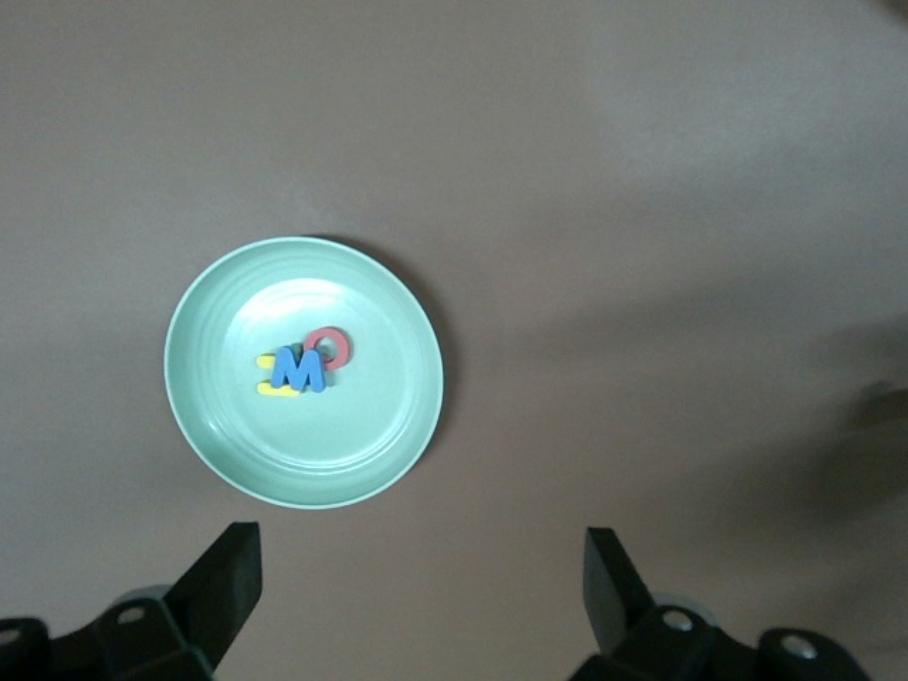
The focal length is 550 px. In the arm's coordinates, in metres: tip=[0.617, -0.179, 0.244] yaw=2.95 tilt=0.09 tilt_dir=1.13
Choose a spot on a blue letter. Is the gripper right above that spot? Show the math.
Blue letter: at (288, 372)
Where the gripper would land: (452, 370)
Offset right in the picture ≈ -0.117 m
Offset up in the picture ≈ 0.004 m
Picture right, in the arm's axes = (cos(yaw), sin(yaw)) = (cos(2.95), sin(2.95)) = (-0.982, 0.190)
Picture up, in the arm's axes = (-sin(yaw), cos(yaw)) = (-0.190, -0.982)
Move = offset right × picture right + offset up × picture up = -0.117 × (-0.982, 0.190) + 0.004 × (-0.190, -0.982) = (0.114, -0.026) m
Goal = tip + move = (0.617, -0.179) + (0.114, -0.026) = (0.731, -0.205) m
Distance to move = √(0.114² + (-0.026)²) = 0.117 m
Lined up (within 0.02 m)? 0.117 ≥ 0.02, so no
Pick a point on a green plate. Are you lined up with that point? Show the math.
Green plate: at (304, 447)
Where the gripper would land: (452, 370)
Offset right in the picture ≈ -0.114 m
Offset up in the picture ≈ -0.059 m
Picture right, in the arm's axes = (cos(yaw), sin(yaw)) = (cos(2.95), sin(2.95)) = (-0.982, 0.190)
Picture up, in the arm's axes = (-sin(yaw), cos(yaw)) = (-0.190, -0.982)
Move = offset right × picture right + offset up × picture up = -0.114 × (-0.982, 0.190) + (-0.059) × (-0.190, -0.982) = (0.123, 0.036) m
Goal = tip + move = (0.617, -0.179) + (0.123, 0.036) = (0.740, -0.143) m
Distance to move = √(0.123² + 0.036²) = 0.128 m
Lined up (within 0.02 m)? 0.128 ≥ 0.02, so no
